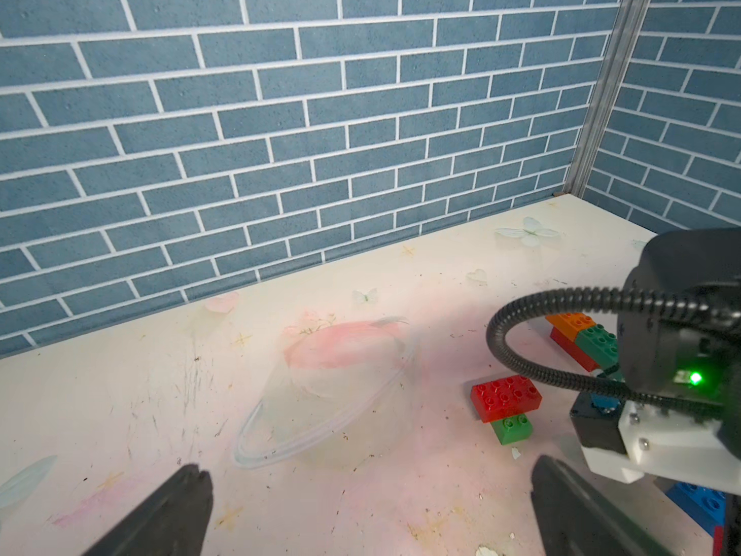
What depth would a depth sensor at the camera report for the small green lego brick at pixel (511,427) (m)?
0.348 metres.
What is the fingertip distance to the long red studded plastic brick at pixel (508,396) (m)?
0.303 metres.
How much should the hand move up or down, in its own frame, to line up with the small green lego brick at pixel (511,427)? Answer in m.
Down by 0.201 metres.
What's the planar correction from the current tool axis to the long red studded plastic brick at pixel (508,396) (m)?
Right by 0.143 metres and down by 0.179 metres.
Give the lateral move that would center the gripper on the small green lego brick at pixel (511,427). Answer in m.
Right by 0.144 metres.
